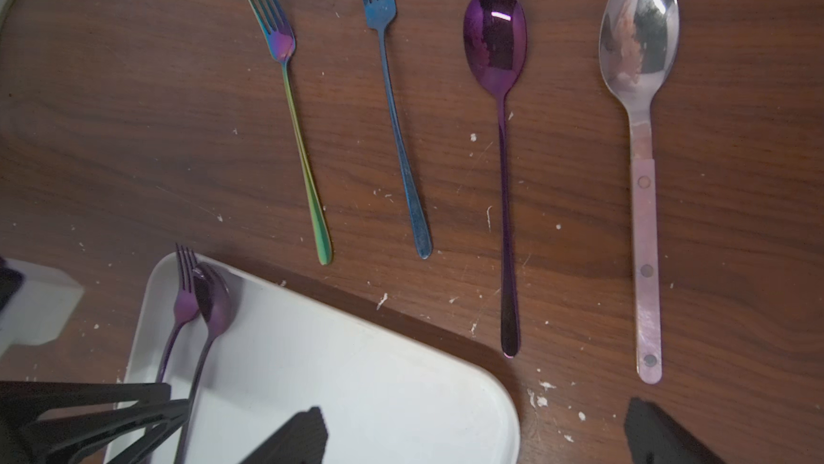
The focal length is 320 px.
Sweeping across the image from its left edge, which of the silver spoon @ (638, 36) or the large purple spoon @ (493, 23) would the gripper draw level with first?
the large purple spoon
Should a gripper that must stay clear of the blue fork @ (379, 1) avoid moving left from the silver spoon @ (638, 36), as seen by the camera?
yes
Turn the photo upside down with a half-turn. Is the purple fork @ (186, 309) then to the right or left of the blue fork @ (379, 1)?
right
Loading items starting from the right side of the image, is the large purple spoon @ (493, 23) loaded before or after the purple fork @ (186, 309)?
before
